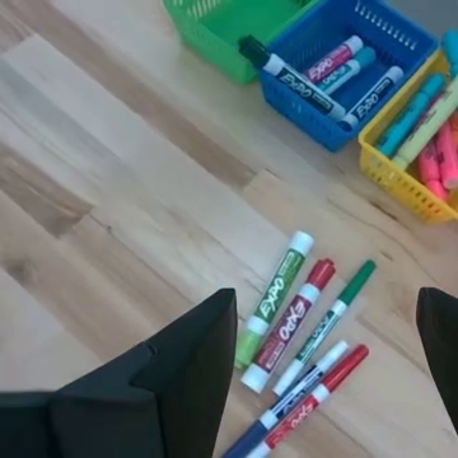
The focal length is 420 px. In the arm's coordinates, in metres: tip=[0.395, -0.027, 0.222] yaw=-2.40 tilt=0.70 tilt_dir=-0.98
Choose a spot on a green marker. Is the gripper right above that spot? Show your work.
Green marker: pixel (354, 286)
Spot straight below the gripper: (267, 350)
Error right in the picture ≈ 0.073 m
Error up in the picture ≈ 0.053 m
Picture right, in the arm's axes = (cos(yaw), sin(yaw)) = (cos(-2.40), sin(-2.40)) = (-0.737, -0.675)
Picture up, in the arm's axes = (-sin(yaw), cos(yaw)) = (0.675, -0.737)
Move = error right × picture right + error up × picture up = 0.073 × (-0.737, -0.675) + 0.053 × (0.675, -0.737) = (-0.018, -0.088) m
New position = tip + move = (0.395, -0.027) + (-0.018, -0.088) = (0.377, -0.115) m
Distance to move = √((-0.018)² + (-0.088)²) = 0.090 m
Lined up (within 0.02 m)? 0.090 ≥ 0.02, so no
